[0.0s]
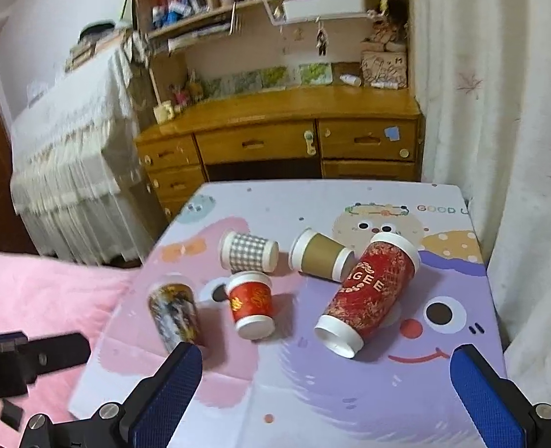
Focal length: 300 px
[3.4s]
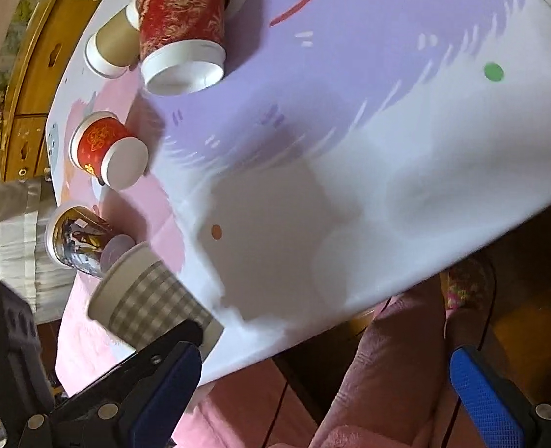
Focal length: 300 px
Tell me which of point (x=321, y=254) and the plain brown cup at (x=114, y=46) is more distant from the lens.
The plain brown cup at (x=114, y=46)
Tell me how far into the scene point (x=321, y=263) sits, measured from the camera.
Approximately 24.0 centimetres
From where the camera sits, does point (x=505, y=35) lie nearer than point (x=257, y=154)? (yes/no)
Yes
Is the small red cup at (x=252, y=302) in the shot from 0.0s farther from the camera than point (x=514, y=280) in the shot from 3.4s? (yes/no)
No
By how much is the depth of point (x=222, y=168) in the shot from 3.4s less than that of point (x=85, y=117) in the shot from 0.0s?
142.9 centimetres
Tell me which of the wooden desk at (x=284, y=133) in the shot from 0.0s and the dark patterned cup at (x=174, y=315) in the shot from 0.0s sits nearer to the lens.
The dark patterned cup
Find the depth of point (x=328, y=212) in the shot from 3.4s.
Approximately 23.3 centimetres
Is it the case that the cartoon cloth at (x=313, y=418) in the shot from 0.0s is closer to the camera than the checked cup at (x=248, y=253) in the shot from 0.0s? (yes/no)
Yes
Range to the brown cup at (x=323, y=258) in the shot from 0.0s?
Approximately 55.1 centimetres
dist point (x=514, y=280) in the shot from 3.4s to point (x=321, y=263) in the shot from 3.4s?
Approximately 85.7 centimetres
